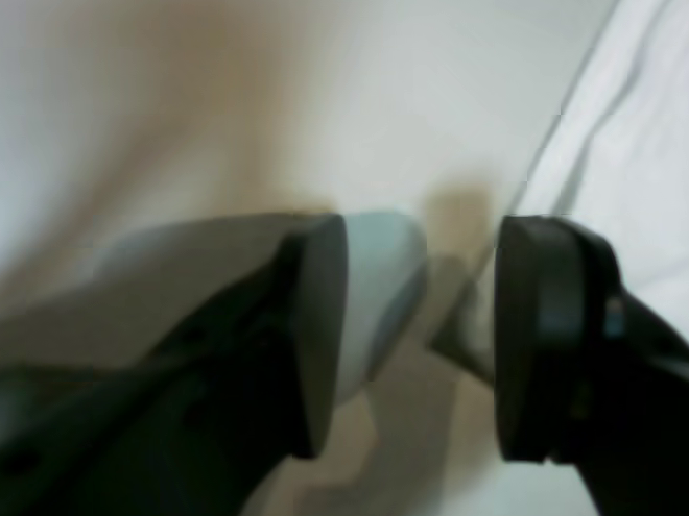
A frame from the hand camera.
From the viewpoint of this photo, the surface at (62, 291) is 4.7 in away.
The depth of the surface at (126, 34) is 4.7 in.
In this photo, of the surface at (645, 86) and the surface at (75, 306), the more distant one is the surface at (645, 86).
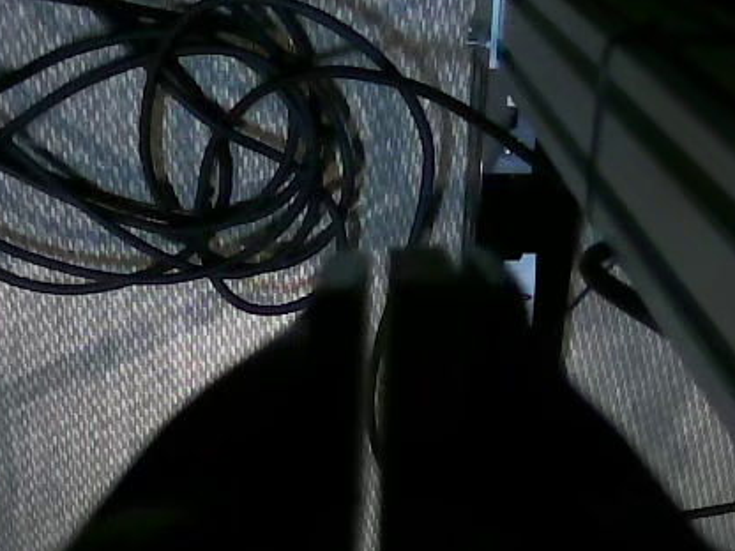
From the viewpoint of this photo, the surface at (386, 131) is 25.4 in away.
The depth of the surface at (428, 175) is 25.8 in.
